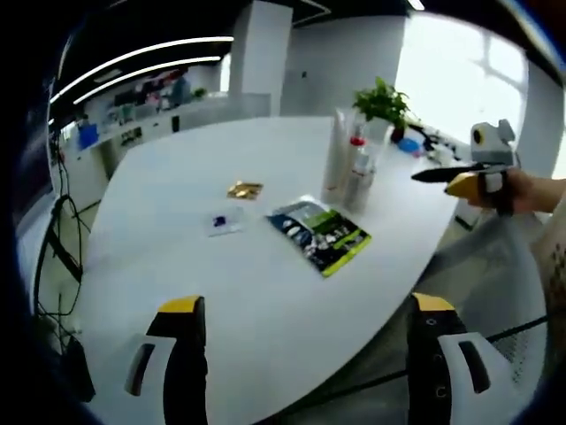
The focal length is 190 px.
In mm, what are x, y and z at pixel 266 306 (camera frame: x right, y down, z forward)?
(-41, 104, 200)

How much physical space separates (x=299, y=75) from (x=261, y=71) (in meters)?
0.905

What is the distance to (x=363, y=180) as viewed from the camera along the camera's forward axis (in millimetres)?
319

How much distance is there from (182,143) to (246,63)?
2158 mm

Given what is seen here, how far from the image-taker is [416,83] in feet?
5.127

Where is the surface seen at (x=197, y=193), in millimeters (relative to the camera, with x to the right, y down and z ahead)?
(-225, -53, 361)

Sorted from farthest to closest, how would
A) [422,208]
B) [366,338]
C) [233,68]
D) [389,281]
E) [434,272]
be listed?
[233,68], [422,208], [434,272], [389,281], [366,338]

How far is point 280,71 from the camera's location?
2.200 metres

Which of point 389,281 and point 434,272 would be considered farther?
point 434,272

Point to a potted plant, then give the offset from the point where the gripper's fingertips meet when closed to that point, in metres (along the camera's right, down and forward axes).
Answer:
(383,102), offset (0.473, -0.715, 0.734)

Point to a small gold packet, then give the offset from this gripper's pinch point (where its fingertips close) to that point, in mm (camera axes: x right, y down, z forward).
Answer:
(244, 189), offset (-120, -112, 262)

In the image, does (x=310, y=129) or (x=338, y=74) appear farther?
(x=338, y=74)

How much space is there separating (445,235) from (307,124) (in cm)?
93.5

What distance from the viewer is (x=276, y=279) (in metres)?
0.231

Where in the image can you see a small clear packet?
(222, 222)

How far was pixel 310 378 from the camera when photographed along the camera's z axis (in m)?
0.137

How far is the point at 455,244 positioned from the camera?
0.254 metres

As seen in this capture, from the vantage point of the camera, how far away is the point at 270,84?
2.259 m

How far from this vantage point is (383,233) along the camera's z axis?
1.056ft
